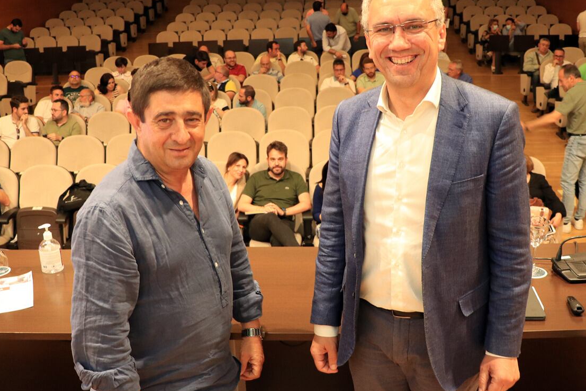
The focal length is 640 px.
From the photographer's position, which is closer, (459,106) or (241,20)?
(459,106)

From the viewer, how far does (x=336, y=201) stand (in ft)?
5.65

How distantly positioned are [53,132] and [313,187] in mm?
3018

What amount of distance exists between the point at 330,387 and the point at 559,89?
629cm

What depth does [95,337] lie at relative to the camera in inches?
60.1

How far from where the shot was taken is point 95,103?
23.0ft

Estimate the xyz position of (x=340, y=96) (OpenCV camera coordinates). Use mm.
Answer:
(512, -1065, 6884)

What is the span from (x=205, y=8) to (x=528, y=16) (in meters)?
6.39

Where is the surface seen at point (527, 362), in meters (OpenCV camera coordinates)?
(0.96, 0.68, 2.63)

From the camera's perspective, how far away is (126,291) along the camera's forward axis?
155cm

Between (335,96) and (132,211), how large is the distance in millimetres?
5480

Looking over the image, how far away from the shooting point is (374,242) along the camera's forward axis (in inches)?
64.6

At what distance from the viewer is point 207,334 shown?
172 cm

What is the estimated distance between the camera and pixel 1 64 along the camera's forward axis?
413 inches

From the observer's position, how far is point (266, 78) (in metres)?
7.57

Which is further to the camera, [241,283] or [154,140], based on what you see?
[241,283]

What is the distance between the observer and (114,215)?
5.01 feet

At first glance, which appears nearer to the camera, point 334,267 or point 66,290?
point 334,267

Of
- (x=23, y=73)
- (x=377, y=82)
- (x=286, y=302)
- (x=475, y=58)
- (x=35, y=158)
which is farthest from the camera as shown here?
(x=475, y=58)

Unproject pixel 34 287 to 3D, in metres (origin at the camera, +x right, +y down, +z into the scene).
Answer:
(-0.94, 0.33, 2.36)

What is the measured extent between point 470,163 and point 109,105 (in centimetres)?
616

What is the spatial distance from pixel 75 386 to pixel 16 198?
2.44 meters

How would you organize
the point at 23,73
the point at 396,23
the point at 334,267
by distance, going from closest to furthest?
the point at 396,23 < the point at 334,267 < the point at 23,73
